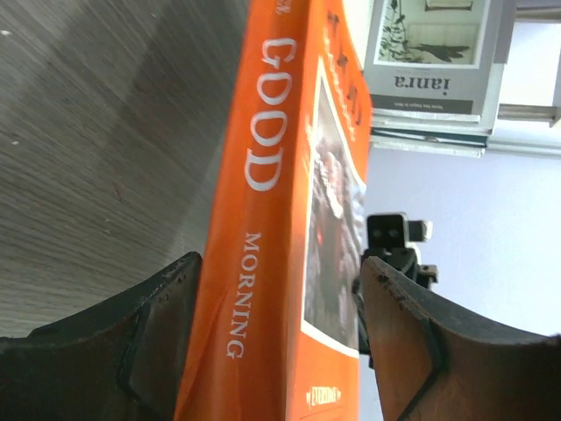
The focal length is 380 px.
Question: how far left or right do the fingers have to go to be in line with the orange book
In millimeters, please. Roughly is fine. Answer in JSON. Positive means left.
Answer: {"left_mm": 3}

Question: How far off is the orange book from whoever took this picture in millimeters? Roughly is fine. Answer in JSON.
Answer: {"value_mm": 116}

